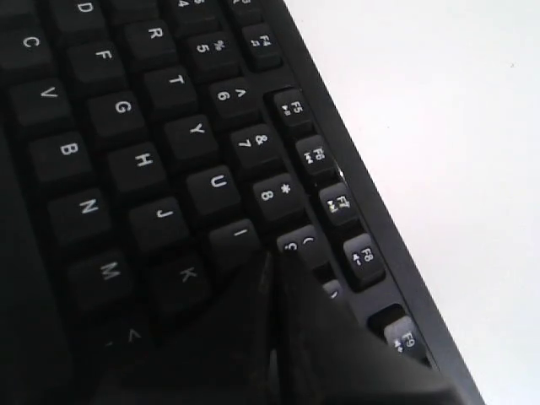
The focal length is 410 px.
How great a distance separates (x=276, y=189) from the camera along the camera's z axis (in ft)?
0.450

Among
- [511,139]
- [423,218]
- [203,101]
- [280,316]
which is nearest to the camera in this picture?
[280,316]

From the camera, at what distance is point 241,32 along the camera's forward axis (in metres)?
0.154

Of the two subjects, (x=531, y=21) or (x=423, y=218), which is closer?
(x=423, y=218)

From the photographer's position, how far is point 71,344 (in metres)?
0.109

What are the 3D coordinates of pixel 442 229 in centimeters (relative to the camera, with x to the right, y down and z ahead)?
(7.5, 1.9, 18.2)

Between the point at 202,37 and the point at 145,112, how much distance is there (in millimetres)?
36

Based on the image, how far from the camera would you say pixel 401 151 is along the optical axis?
0.620 feet

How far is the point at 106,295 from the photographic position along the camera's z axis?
0.114 metres

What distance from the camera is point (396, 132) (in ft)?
0.630

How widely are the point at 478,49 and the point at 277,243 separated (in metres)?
0.170

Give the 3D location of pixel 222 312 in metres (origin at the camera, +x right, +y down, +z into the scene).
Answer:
(-0.009, 0.024, 0.080)

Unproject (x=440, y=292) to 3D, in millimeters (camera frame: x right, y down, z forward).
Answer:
(70, 44, 172)

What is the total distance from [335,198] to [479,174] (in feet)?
0.314

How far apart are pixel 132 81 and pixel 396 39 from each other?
5.35 inches

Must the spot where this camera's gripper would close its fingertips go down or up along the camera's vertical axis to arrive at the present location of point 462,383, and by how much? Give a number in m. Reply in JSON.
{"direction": "down", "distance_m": 0.030}

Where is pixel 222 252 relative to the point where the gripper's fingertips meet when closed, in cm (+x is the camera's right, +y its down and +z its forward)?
(-1.6, -1.3, 0.6)

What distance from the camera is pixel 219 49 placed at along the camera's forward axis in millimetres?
149

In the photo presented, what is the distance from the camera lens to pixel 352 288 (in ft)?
0.444

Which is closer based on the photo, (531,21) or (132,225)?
(132,225)

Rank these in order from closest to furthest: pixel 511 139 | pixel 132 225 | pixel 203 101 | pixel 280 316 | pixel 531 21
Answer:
pixel 280 316, pixel 132 225, pixel 203 101, pixel 511 139, pixel 531 21

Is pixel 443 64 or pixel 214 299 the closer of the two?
pixel 214 299

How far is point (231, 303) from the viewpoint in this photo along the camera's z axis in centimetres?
8.4

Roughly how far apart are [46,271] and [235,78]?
8.7 cm

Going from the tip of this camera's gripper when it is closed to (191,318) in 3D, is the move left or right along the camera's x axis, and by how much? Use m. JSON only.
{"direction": "left", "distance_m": 0.024}

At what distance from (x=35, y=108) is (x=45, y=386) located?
3.04 inches

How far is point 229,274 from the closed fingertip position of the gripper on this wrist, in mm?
16
